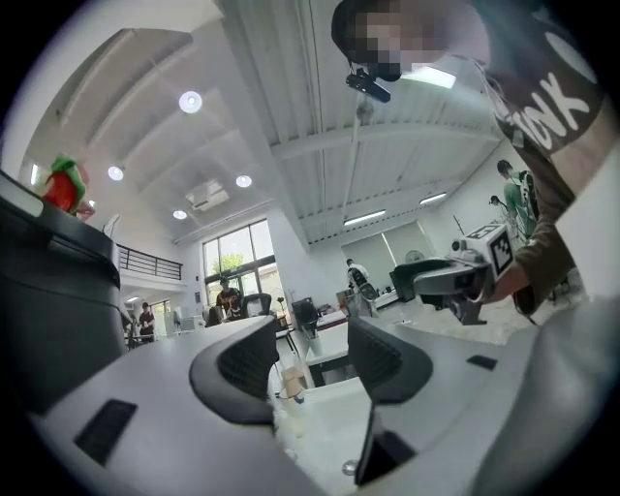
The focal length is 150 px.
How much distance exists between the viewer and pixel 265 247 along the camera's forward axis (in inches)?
208.77

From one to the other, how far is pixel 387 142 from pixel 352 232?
351.0 centimetres

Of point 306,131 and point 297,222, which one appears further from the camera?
point 297,222

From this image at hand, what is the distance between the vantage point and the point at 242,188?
4.948 m

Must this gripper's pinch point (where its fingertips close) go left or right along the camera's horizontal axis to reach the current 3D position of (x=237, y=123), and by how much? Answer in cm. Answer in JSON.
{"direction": "left", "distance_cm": 65.4}

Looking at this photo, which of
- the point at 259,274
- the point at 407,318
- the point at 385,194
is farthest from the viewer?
the point at 259,274

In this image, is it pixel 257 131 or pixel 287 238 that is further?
pixel 287 238

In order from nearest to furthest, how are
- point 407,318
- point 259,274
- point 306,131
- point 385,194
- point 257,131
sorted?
point 257,131 < point 306,131 < point 407,318 < point 385,194 < point 259,274

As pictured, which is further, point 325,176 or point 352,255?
point 352,255

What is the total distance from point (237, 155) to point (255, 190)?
146.5cm

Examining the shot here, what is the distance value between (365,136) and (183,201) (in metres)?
6.488

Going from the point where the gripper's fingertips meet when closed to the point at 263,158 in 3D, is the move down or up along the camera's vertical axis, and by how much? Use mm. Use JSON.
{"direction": "up", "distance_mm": 1035}

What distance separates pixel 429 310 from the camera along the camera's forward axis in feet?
8.471

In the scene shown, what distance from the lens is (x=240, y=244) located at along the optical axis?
546.1cm

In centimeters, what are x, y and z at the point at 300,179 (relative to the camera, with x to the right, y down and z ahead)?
(-16.7, -108.3, 222.3)

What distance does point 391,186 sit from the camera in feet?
10.245

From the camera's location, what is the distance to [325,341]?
1.040m

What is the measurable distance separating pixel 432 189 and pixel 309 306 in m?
5.094

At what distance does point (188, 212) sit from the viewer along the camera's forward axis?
4692mm

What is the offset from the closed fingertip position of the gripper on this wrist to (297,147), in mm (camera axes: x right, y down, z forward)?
(-163, -1212, 1400)

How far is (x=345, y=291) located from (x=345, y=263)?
0.913 m

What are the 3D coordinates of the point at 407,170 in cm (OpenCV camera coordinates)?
(208.6, -167.3, 262.6)

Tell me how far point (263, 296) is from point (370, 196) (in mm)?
3289

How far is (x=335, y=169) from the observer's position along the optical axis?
2.208 metres

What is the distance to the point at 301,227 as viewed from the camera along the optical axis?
3.425 metres

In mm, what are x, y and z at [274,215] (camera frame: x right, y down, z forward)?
(-1415, -1218, 5501)

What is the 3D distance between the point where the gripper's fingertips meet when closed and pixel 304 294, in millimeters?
4833
